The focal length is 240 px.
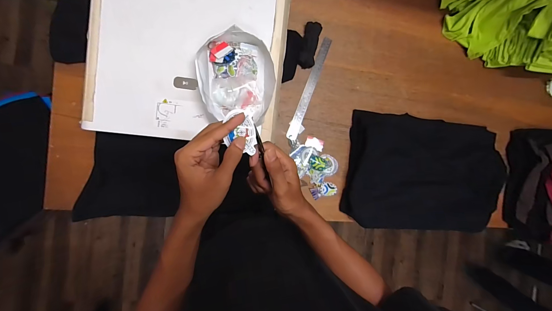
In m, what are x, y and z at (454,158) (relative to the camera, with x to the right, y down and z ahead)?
(0.608, 0.009, 0.831)

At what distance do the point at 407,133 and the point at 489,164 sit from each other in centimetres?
32.6

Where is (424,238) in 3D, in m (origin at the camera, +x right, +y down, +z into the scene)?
(1.038, 0.583, 1.708)

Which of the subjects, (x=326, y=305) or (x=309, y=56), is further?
(x=309, y=56)

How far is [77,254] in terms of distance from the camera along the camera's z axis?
1360 mm

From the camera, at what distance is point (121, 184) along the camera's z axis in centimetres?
61.1

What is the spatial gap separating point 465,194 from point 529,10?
541 mm

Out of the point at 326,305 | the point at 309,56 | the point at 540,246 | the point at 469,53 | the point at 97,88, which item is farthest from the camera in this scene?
the point at 540,246

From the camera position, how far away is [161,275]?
33.8 cm

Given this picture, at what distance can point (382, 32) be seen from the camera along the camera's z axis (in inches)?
30.14

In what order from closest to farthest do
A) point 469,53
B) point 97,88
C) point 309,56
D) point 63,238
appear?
point 97,88 → point 309,56 → point 469,53 → point 63,238

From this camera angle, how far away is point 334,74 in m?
0.740

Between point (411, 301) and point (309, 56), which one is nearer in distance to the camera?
point (411, 301)

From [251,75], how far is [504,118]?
3.008 feet

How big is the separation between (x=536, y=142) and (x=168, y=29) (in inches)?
44.74

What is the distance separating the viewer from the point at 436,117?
827 mm

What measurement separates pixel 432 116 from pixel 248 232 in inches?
29.10

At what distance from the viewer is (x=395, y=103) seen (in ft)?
2.554

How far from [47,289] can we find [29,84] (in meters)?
1.172

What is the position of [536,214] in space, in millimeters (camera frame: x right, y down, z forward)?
(859, 193, 806)

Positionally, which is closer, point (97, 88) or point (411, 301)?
point (411, 301)

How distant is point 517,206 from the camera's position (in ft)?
2.728

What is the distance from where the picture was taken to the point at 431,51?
0.796 m
